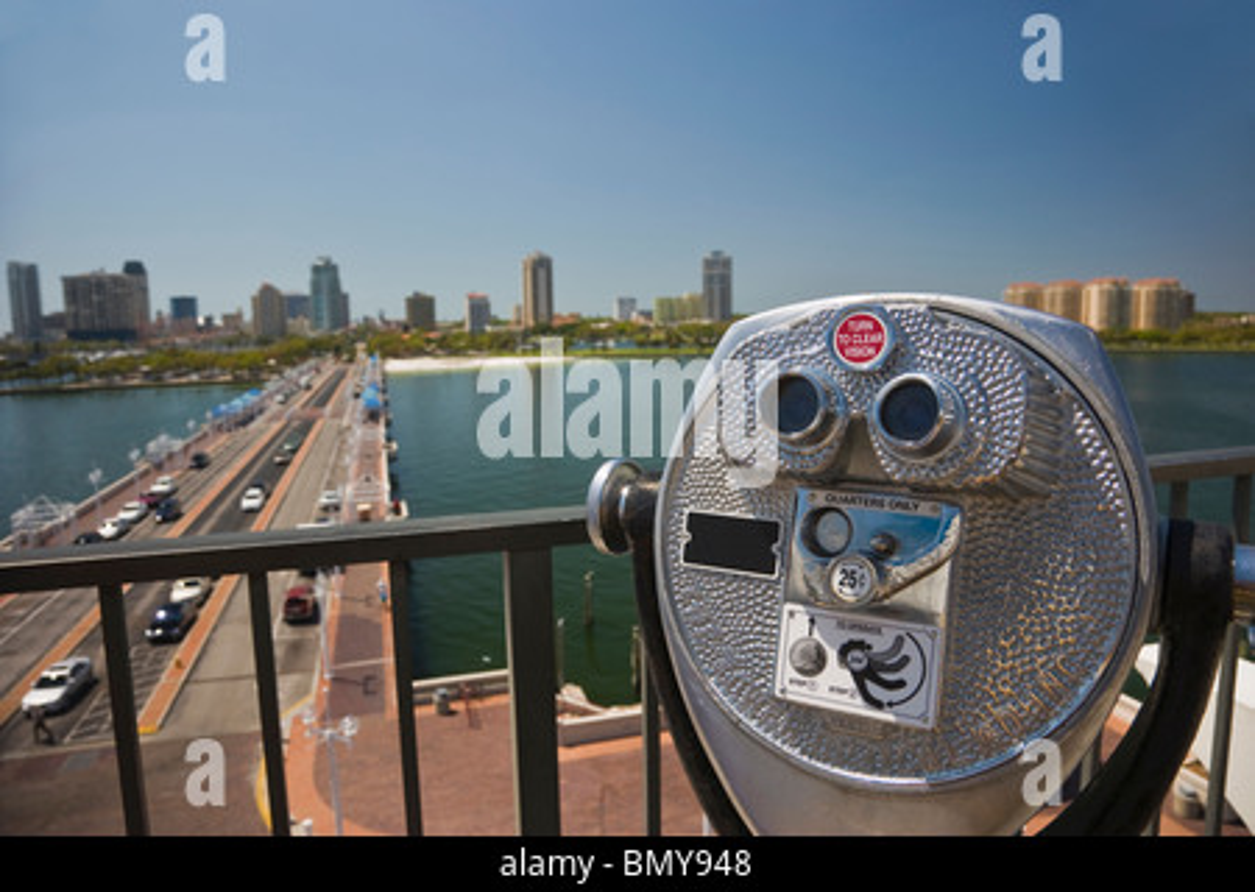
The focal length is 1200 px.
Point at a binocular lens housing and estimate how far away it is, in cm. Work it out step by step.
Position in the image: (918, 416)
Edges: (874, 408), (963, 422)
Apparent size = √((963 − 874)² + (422 − 408)²) = 90 px
Physical size ≈ 6.9 cm
Distance from the camera = focal length × physical size / apparent size = 1200 × 6.9 / 90 = 92.0 cm
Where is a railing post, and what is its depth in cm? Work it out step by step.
Position in the image: (531, 689)
Edges: (525, 553), (539, 834)
Apparent size = √((539 − 525)² + (834 − 553)²) = 281 px
Physical size ≈ 31.1 cm
Distance from the camera = focal length × physical size / apparent size = 1200 × 31.1 / 281 = 132.8 cm
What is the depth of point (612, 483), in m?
1.060
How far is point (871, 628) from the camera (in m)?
0.919
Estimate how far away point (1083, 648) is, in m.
0.896
